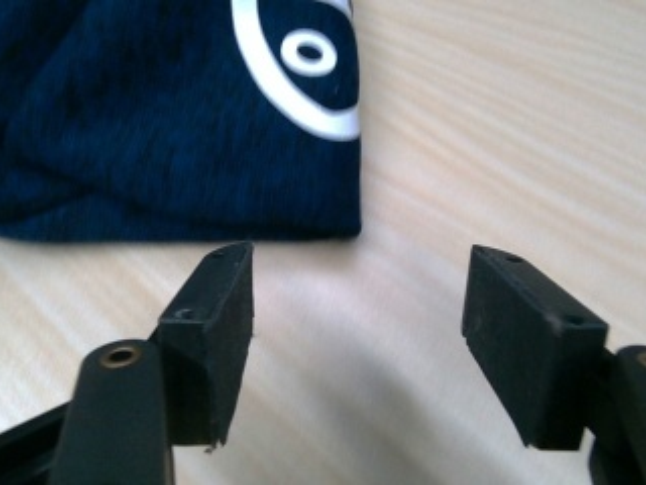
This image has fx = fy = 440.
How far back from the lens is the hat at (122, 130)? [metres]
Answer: 0.153 metres
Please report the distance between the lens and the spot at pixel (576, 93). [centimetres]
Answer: 20.4 centimetres
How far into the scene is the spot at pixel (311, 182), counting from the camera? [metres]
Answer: 0.153 metres
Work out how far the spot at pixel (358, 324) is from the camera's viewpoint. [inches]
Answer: 5.8 inches
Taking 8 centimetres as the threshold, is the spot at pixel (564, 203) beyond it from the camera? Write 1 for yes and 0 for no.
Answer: 1
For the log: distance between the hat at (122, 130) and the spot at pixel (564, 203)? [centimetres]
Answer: 16.8 centimetres
